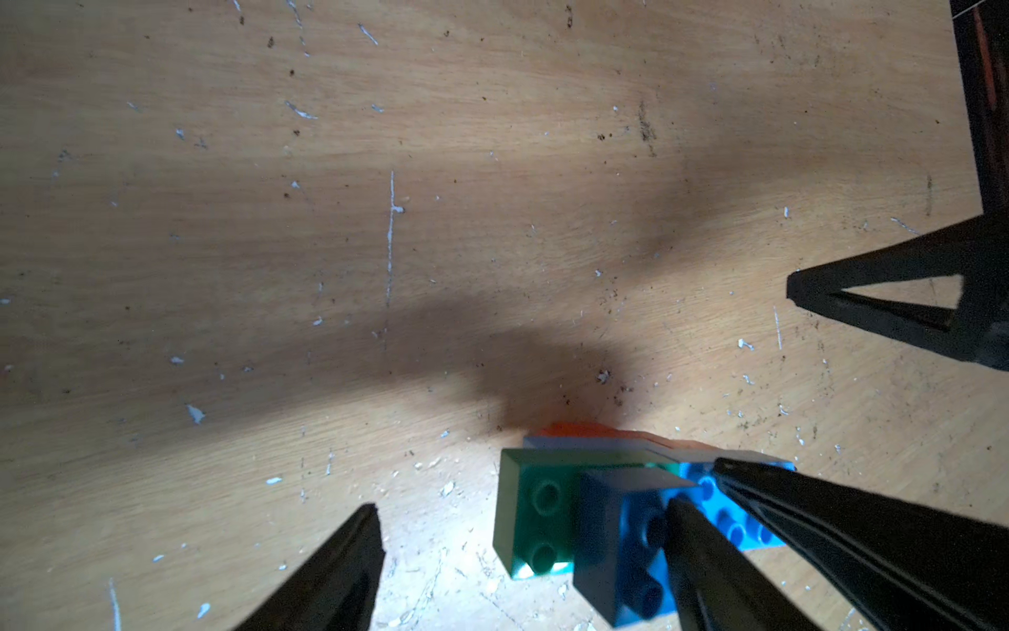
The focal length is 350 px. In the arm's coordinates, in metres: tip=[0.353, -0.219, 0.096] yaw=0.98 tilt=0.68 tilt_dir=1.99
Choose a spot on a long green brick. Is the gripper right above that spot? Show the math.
Long green brick: at (539, 518)
Going straight down, the gripper lands at: (514, 518)
Gap right in the picture: about 0.006 m
Gap up in the picture: about -0.001 m
Picture right, in the arm's axes = (cos(yaw), sin(yaw)) = (cos(0.98), sin(0.98)) = (0.557, 0.830)
Picture up, in the arm's axes = (-sin(yaw), cos(yaw)) = (-0.830, 0.557)
Move = gap right * picture right + gap up * picture up = 0.006 * (0.557, 0.830) + (-0.001) * (-0.830, 0.557) = (0.004, 0.004) m
New position = tip + move = (0.353, -0.219) + (0.004, 0.004) = (0.357, -0.215) m
Length of the move = sqrt(0.004^2 + 0.004^2) = 0.006 m
Lined up (within 0.02 m)? 0.006 < 0.02, so yes
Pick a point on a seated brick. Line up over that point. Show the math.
Seated brick: at (616, 547)
Going straight down, the gripper lands at: (514, 518)
Gap right in the picture: about 0.018 m
Gap up in the picture: about -0.002 m
Picture right, in the arm's axes = (cos(yaw), sin(yaw)) = (cos(0.98), sin(0.98)) = (0.557, 0.830)
Picture up, in the arm's axes = (-sin(yaw), cos(yaw)) = (-0.830, 0.557)
Move = gap right * picture right + gap up * picture up = 0.018 * (0.557, 0.830) + (-0.002) * (-0.830, 0.557) = (0.012, 0.014) m
New position = tip + move = (0.353, -0.219) + (0.012, 0.014) = (0.365, -0.205) m
Length of the move = sqrt(0.012^2 + 0.014^2) = 0.018 m
Already lined up (within 0.02 m)? 0.018 < 0.02, so yes
